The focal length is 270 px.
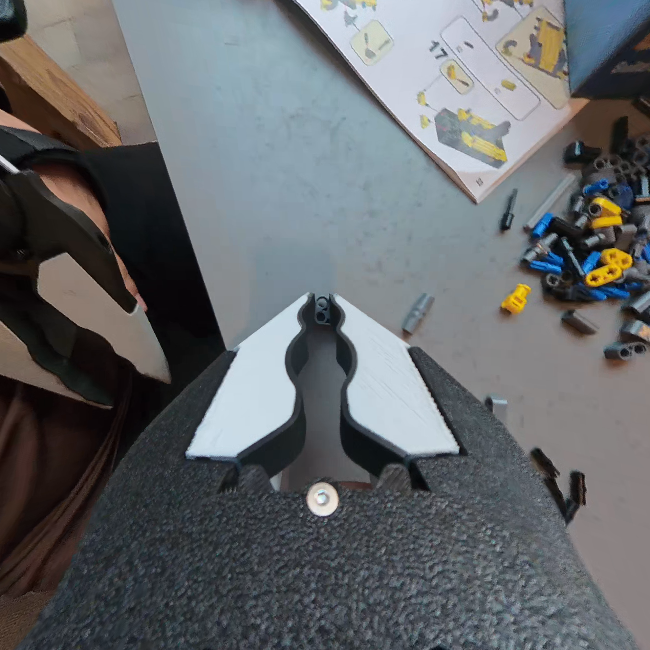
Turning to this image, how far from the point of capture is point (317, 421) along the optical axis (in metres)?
0.15

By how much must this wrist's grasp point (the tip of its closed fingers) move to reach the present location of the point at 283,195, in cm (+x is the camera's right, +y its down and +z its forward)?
(-2.4, -6.2, 0.9)

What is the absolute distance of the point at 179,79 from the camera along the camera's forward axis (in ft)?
0.54

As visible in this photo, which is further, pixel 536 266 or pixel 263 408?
pixel 536 266

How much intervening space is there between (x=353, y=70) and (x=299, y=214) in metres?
0.09

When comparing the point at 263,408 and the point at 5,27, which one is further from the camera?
the point at 5,27

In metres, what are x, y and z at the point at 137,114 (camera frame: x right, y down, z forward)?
(-0.599, -0.674, 0.872)

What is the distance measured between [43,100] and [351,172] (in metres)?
0.87

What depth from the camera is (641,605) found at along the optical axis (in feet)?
0.48

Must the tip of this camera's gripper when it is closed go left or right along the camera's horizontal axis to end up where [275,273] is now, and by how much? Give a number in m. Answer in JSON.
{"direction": "left", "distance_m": 0.028}

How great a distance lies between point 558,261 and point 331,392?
0.15 m

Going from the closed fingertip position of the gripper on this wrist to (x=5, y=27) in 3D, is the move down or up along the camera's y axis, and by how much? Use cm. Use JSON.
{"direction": "up", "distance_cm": 21.0}

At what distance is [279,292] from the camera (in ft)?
0.52

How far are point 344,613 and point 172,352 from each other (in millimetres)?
275

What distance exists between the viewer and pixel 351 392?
0.08 m

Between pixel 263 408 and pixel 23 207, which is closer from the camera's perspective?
pixel 263 408

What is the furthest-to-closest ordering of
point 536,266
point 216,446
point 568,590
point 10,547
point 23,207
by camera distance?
point 10,547 → point 536,266 → point 23,207 → point 216,446 → point 568,590

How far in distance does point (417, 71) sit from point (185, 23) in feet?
0.47

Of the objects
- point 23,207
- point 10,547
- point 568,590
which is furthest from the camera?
point 10,547

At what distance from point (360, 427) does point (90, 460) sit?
0.880ft

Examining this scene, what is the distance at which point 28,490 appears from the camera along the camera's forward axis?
0.19m

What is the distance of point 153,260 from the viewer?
0.28m

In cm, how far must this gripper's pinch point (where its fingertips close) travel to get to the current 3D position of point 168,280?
21.3

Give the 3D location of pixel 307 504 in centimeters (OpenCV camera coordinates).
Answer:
(-0.3, 3.4, 5.1)

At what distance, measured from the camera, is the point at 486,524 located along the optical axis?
4.8 cm

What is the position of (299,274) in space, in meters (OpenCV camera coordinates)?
(-0.015, -0.030, 0.159)

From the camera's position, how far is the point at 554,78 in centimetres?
16.1
